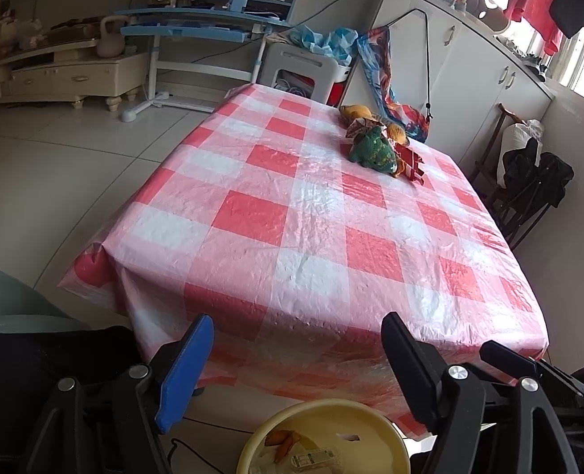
The red-and-white checked plastic cloth seen at (297, 232) appears at a camera distance of 23.2cm.
The scene depth at the surface at (463, 138) is 127.0cm.
The range from the camera to the surface at (381, 254) is 24.4cm.
In camera coordinates, the surface at (377, 113) has a depth of 122.9cm.
